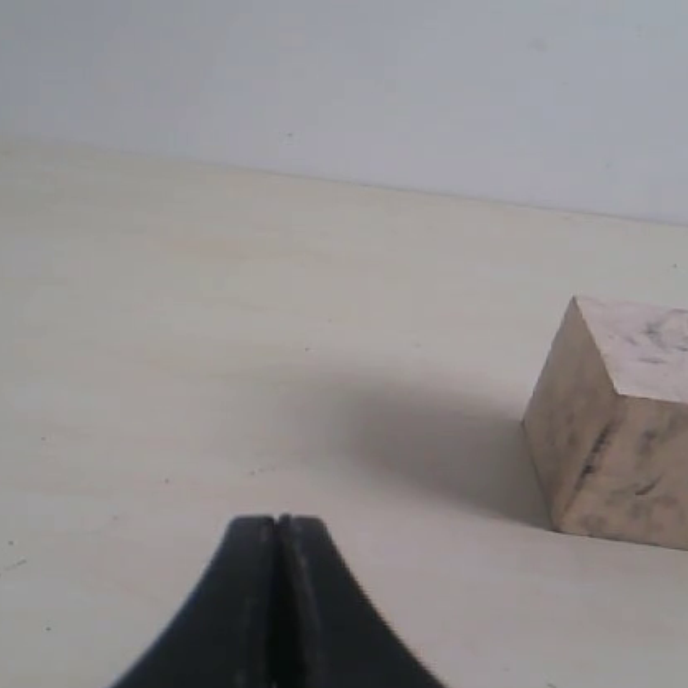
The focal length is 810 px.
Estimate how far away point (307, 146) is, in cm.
65.6
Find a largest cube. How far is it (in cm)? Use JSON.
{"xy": [662, 421], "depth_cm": 31.8}
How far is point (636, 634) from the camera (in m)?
0.320
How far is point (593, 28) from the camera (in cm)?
58.6
